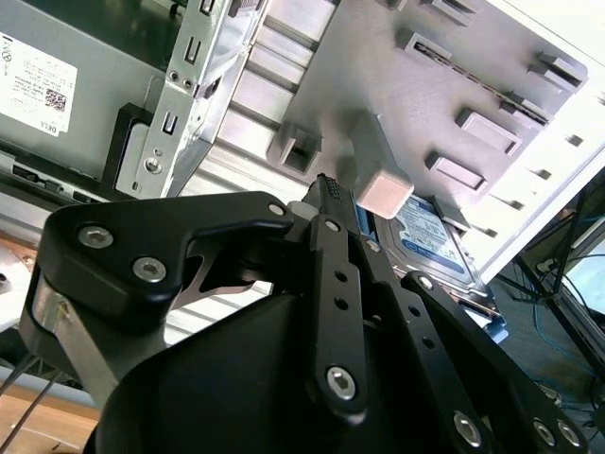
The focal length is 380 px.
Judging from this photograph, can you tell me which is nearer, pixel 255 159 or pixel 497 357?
pixel 497 357

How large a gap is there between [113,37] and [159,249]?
166mm

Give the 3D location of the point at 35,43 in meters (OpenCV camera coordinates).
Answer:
(-0.130, -0.089, 0.181)

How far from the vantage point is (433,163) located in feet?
1.16

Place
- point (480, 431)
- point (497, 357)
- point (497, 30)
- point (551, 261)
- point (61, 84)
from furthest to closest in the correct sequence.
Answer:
point (551, 261) > point (497, 30) > point (61, 84) > point (497, 357) > point (480, 431)

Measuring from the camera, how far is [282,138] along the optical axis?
14.17 inches

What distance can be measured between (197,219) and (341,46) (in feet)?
0.90

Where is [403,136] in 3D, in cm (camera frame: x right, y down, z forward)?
(9.6, -8.3, 35.3)

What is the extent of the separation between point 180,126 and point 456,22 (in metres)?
0.24

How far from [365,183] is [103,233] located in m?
0.18

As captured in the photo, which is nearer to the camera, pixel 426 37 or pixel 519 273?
pixel 426 37

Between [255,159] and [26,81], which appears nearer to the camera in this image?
[26,81]

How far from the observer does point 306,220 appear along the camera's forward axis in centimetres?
12.7

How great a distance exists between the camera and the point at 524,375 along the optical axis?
3.57 inches

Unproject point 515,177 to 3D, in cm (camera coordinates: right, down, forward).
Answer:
(21.7, -4.8, 37.7)

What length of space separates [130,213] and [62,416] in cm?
100.5

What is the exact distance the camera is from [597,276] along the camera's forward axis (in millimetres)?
1286

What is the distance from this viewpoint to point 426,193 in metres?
0.38

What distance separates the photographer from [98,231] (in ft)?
0.25

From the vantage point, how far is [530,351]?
167.2 centimetres

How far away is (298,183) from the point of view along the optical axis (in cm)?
39.1

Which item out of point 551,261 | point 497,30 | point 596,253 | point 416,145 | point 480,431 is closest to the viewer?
point 480,431

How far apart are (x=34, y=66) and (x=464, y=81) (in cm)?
31.3
